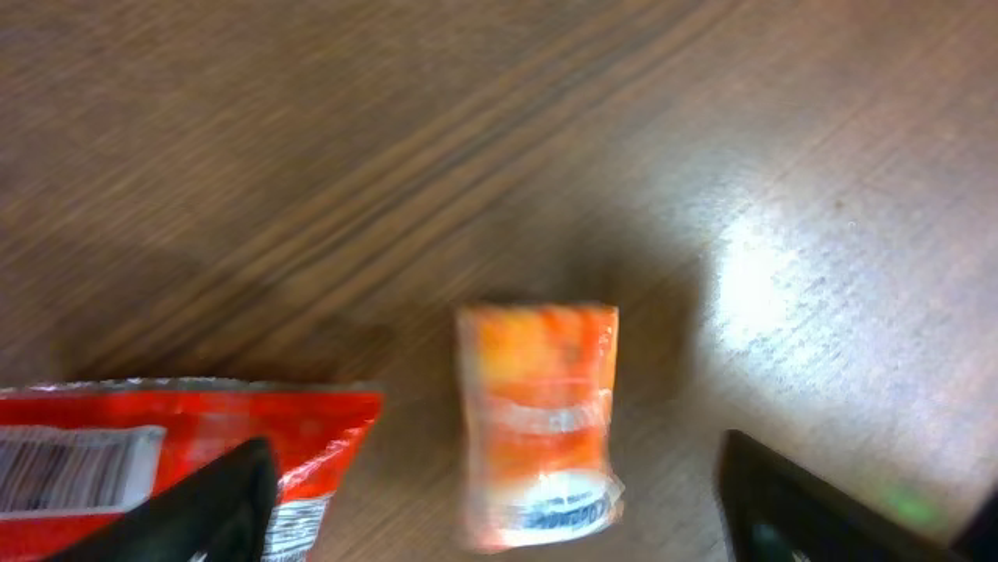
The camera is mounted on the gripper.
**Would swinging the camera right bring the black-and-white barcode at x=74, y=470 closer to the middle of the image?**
no

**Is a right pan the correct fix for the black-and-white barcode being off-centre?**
no

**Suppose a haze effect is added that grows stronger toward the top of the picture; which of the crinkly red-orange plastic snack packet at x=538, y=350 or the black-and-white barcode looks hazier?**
the crinkly red-orange plastic snack packet

